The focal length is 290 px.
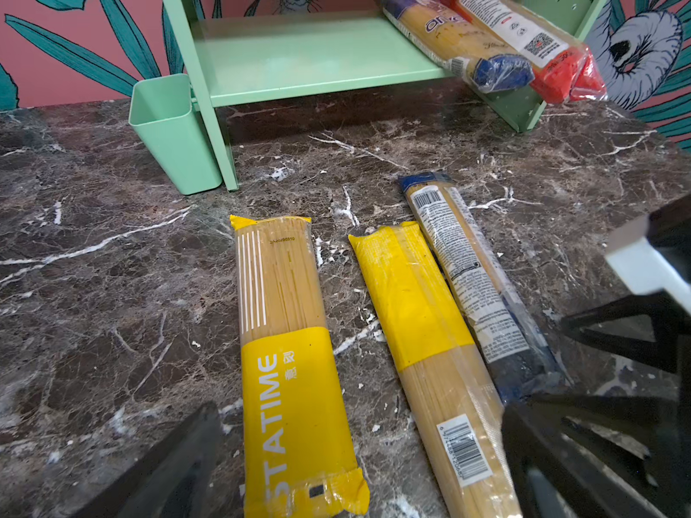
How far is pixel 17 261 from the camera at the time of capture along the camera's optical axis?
0.331m

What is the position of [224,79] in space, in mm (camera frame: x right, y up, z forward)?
(-128, 178, 310)

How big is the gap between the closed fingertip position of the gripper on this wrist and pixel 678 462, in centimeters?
16.5

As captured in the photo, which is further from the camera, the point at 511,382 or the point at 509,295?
the point at 509,295

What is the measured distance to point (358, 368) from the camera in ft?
0.910

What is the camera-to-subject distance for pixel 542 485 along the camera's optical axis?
0.079 m

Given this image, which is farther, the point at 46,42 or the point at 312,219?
the point at 46,42

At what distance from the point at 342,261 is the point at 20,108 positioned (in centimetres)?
62.6

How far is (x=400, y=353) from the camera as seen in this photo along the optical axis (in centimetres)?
26.6

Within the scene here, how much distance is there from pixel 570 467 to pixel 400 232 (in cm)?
28.3

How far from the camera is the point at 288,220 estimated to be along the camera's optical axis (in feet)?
1.116

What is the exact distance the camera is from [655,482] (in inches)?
6.06

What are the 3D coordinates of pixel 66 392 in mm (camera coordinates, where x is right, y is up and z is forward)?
(-237, -106, 263)

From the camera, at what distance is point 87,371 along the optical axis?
0.273 meters

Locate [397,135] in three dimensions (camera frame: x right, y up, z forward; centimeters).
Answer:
(8.8, 19.6, 48.4)

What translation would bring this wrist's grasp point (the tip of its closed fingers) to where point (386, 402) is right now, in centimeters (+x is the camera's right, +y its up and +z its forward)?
(3.3, -7.1, 16.6)

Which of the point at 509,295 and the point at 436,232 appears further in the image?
the point at 436,232

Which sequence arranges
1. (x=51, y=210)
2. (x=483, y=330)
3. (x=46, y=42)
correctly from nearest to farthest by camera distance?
(x=483, y=330) → (x=51, y=210) → (x=46, y=42)

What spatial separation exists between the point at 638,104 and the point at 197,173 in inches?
34.79

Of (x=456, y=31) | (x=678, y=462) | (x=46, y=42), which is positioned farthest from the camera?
(x=46, y=42)

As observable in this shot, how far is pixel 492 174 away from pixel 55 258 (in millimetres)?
571

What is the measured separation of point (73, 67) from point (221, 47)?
0.337 metres

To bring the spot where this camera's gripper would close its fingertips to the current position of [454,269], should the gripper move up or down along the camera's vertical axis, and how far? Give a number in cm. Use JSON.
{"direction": "up", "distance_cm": 3.8}

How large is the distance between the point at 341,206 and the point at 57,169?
39.0cm

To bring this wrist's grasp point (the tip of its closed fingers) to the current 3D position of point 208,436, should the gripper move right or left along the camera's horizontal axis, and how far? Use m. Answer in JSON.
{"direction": "left", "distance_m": 0.045}

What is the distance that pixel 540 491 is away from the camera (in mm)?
79

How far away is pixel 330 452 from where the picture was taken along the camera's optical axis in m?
0.217
